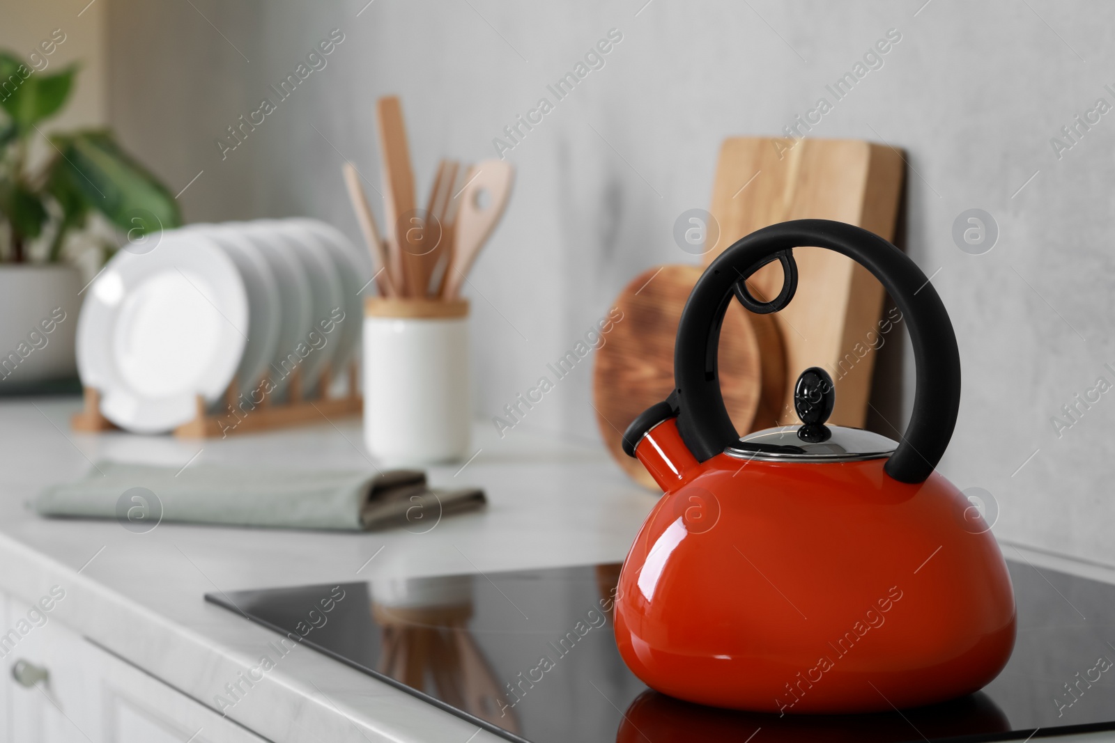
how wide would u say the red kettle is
0.6 feet.
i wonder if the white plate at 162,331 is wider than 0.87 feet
No.
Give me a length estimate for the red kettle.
0.8 feet.
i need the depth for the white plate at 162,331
6.0 feet.
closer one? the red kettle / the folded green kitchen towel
The red kettle.
